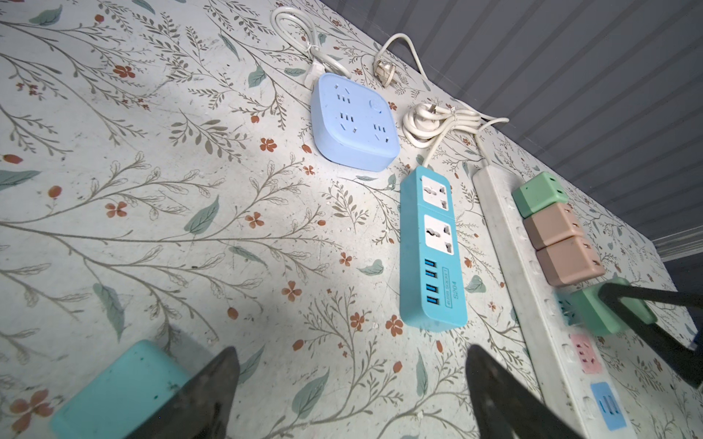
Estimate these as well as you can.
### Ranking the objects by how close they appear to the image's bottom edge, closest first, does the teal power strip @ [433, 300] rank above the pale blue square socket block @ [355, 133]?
yes

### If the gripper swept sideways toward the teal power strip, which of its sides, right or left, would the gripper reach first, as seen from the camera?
left

